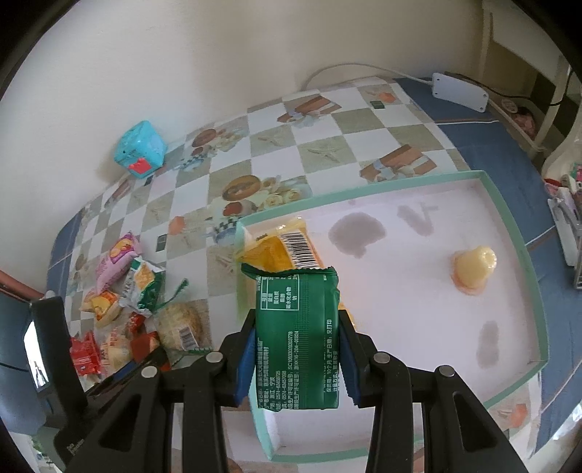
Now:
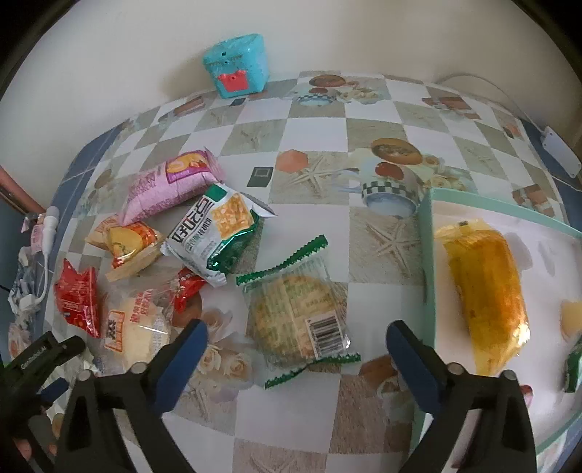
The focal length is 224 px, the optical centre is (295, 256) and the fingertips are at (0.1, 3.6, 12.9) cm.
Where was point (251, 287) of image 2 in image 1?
[158, 314]
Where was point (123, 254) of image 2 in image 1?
[101, 312]
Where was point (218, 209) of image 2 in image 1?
[137, 274]
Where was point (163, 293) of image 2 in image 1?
[125, 328]
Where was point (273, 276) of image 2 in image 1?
[163, 306]
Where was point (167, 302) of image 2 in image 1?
[127, 332]
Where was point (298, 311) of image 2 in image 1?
[174, 324]
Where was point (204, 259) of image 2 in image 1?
[136, 304]
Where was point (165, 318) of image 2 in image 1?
[129, 340]
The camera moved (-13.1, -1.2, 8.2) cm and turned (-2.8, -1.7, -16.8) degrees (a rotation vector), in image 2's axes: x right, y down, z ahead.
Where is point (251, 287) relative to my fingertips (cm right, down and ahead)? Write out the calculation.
Same point in image 1: (158, 314)
Lens distortion: too large to triangulate
Estimated depth ≈ 13.9 cm
Right of the camera = (x - centre x) · depth / focal length = (251 - 295) · 13.9 / 224 = -2.7 cm
Down from the camera = (y - centre y) · depth / focal length = (287 - 256) · 13.9 / 224 = 1.9 cm
From the fingertips = (right, down, depth) - fingertips = (-2.7, 1.9, 13.9) - (0.1, 3.6, 12.9) = (-2.8, -1.7, 1.0) cm
Between the fingers? maybe
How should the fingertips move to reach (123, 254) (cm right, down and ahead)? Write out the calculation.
Same point in image 1: (101, 312)
Lens distortion: too large to triangulate
Estimated depth ≈ 14.0 cm
Right of the camera ≈ -13.7 cm
Down from the camera ≈ -0.1 cm
From the fingertips = (right, down, depth) - fingertips = (-13.7, -0.1, 14.0) - (0.1, 3.6, 12.9) = (-13.8, -3.7, 1.1) cm
Between the fingers? no
